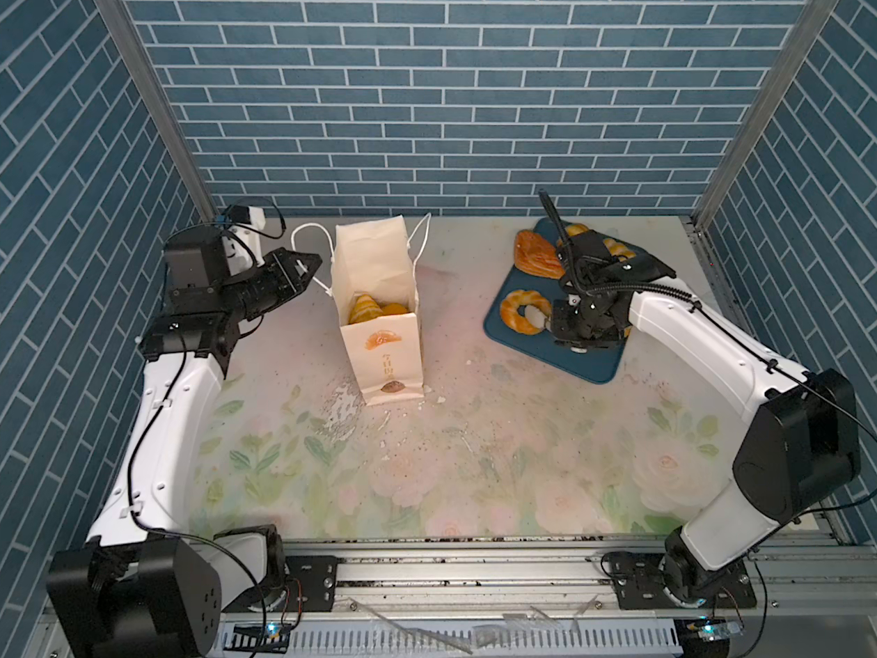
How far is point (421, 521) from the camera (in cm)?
81.3
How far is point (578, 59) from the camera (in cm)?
97.1
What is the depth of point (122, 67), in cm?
94.6
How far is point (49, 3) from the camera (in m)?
0.765
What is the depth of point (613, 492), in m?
0.841
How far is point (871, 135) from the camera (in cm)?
79.1
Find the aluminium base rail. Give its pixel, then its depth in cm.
(350, 608), 73.5 cm
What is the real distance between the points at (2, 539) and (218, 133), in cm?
78.5
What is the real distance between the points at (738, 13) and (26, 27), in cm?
113.6
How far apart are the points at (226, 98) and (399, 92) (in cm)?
35.2
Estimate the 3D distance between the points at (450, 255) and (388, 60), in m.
0.440
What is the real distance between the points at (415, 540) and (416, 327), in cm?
35.3
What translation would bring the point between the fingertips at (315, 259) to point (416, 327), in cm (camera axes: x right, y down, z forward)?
15.2, 10.2, -0.6
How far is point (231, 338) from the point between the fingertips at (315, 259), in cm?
22.3
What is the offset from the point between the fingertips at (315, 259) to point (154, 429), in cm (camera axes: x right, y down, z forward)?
-6.9, 15.6, -31.3
